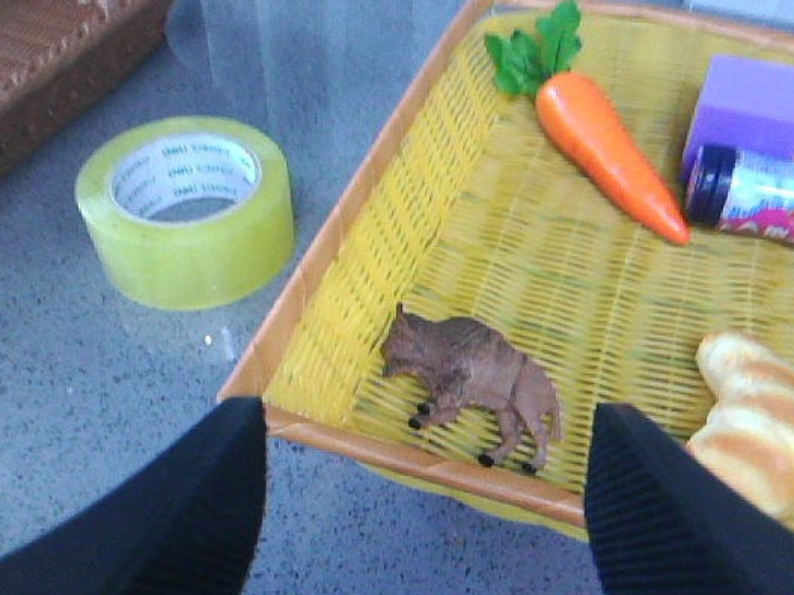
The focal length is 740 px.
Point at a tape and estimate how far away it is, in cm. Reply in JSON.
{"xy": [184, 196], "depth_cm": 45.9}
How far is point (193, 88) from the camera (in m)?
0.544
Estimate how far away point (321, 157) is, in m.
0.499
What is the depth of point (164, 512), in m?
0.079
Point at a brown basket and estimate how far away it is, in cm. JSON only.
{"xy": [58, 8], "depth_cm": 60.6}
